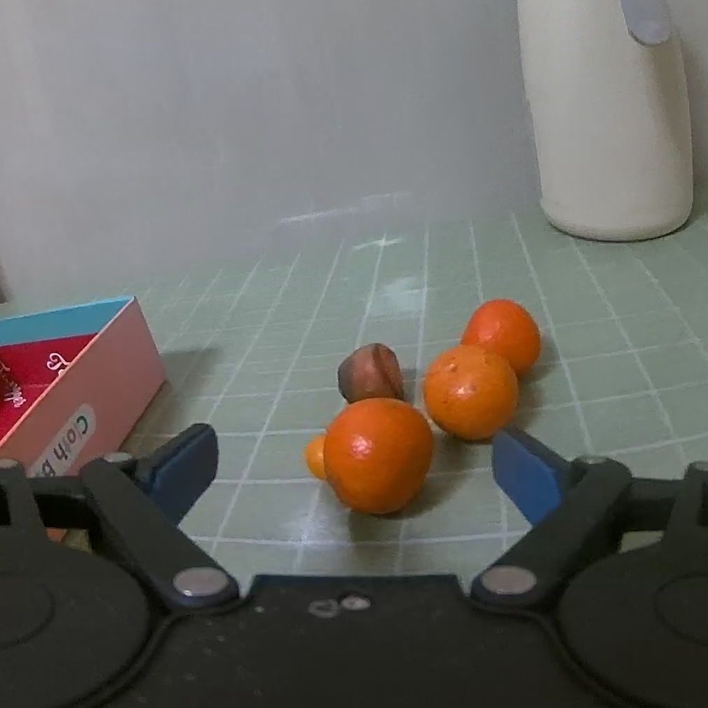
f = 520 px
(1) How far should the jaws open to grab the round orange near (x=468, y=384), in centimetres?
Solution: 3.9 cm
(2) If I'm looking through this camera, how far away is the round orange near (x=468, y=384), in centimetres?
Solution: 19.4 cm
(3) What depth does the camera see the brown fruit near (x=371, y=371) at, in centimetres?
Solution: 22.9 cm
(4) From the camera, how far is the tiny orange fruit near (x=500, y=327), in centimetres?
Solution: 22.3 cm
